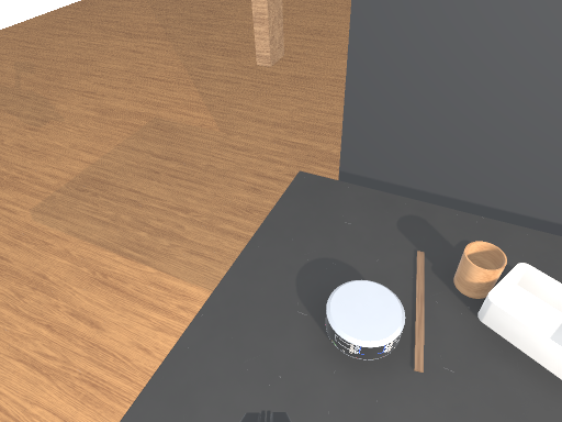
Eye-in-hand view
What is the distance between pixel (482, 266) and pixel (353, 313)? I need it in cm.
19 cm
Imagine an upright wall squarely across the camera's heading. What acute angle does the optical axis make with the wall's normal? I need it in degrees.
43 deg
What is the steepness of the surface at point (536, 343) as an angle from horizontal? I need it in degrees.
90 deg
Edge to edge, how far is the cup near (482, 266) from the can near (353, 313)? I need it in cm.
9 cm
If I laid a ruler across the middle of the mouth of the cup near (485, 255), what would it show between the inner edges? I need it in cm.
4 cm
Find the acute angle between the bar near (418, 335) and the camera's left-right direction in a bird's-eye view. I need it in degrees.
75 deg
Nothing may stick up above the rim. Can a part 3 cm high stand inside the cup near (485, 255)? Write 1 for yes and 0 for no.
1
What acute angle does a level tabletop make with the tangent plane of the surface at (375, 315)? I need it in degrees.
0 deg
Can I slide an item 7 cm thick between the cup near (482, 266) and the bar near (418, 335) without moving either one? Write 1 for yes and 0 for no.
0
